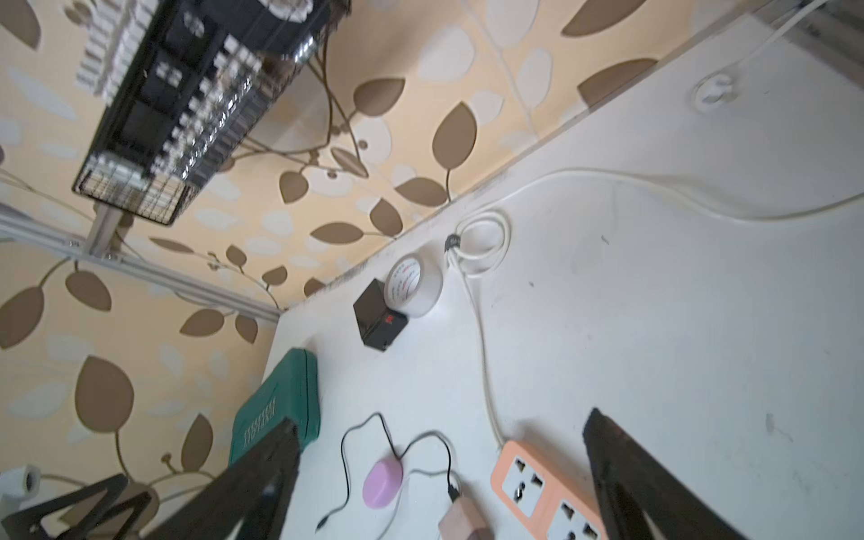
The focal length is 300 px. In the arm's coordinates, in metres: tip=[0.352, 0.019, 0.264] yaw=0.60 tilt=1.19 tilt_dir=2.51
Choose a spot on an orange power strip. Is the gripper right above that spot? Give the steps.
Orange power strip: at (553, 509)
Going straight down, the gripper lands at: (635, 471)
Error right in the picture ≈ -0.064 m
Error up in the picture ≈ -0.025 m
Picture right, in the arm's axes = (cos(yaw), sin(yaw)) = (cos(0.60), sin(0.60)) = (0.825, 0.565)
Picture up, in the arm's axes = (-sin(yaw), cos(yaw)) = (-0.565, 0.825)
Move = error right * picture right + error up * picture up = -0.064 * (0.825, 0.565) + (-0.025) * (-0.565, 0.825) = (-0.039, -0.057) m
Target = tip + move = (0.352, 0.019) + (-0.039, -0.057) = (0.313, -0.038) m
Distance to move = sqrt((-0.039)^2 + (-0.057)^2) = 0.069 m
Lined up (within 0.02 m)? 0.069 >= 0.02, so no
